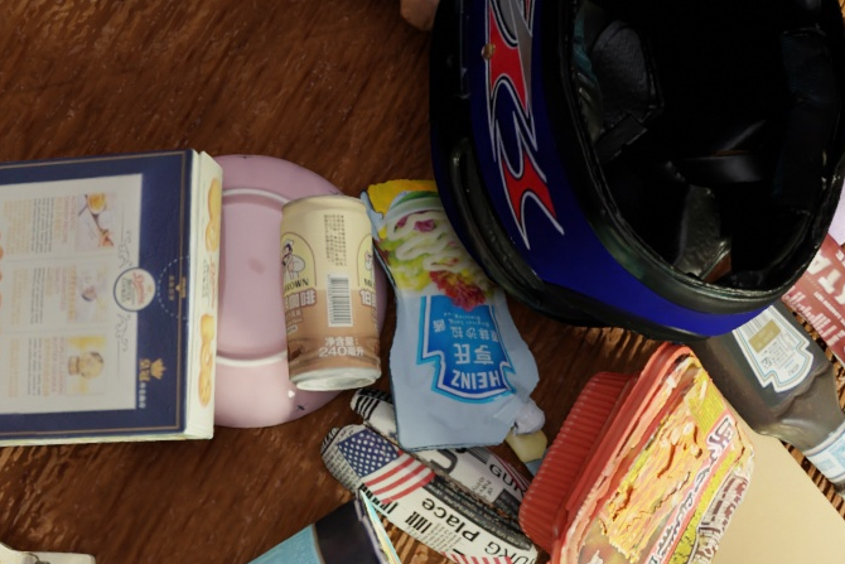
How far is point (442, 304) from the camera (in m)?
0.76
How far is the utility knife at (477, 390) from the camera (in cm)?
80.4
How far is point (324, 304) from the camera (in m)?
0.71
